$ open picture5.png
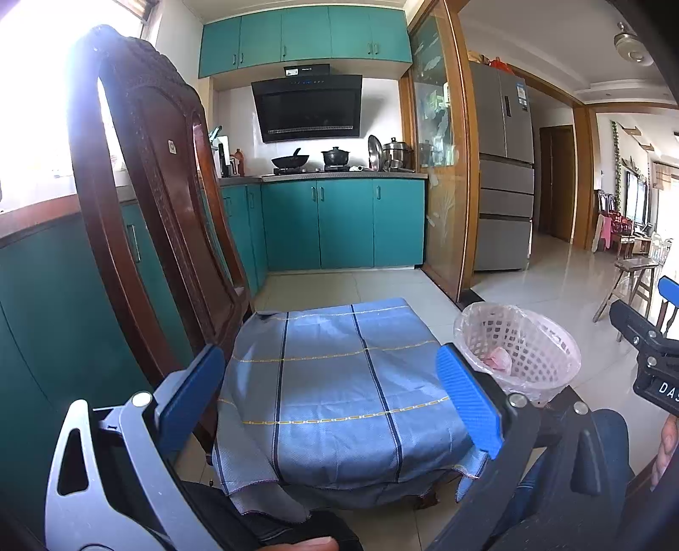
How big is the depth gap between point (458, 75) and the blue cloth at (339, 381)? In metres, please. 0.67 meters
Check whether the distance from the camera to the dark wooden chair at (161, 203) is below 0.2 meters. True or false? false
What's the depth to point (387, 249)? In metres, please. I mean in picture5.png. 2.08 meters
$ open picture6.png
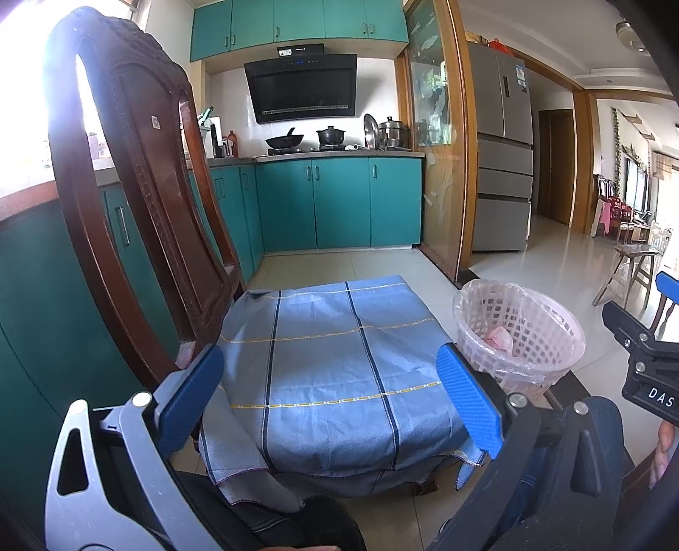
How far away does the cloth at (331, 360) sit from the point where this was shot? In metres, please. 0.41 meters
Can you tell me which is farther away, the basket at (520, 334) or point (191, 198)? the basket at (520, 334)
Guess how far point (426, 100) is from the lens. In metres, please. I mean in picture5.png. 1.66 meters
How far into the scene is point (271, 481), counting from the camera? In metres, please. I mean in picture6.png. 0.25 meters
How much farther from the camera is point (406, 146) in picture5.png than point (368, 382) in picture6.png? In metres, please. 1.76 meters
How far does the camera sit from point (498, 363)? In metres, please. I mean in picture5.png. 0.47 meters
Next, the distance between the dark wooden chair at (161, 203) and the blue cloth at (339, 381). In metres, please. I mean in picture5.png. 0.40 meters
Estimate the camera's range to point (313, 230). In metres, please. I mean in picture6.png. 2.02 meters
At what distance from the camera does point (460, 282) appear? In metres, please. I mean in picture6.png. 1.52 meters
